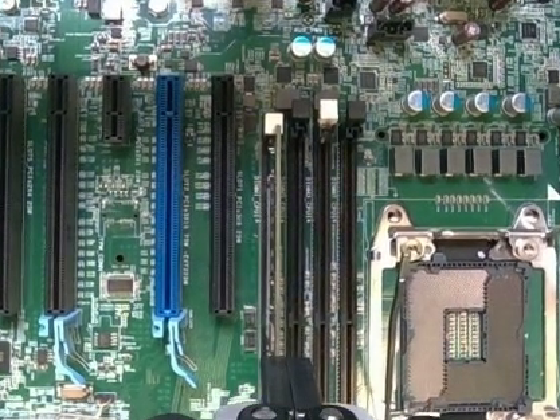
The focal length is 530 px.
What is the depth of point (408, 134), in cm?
21.1
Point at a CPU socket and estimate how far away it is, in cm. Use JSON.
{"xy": [470, 337], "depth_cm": 20.8}
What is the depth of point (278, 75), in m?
0.210
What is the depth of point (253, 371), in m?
0.205
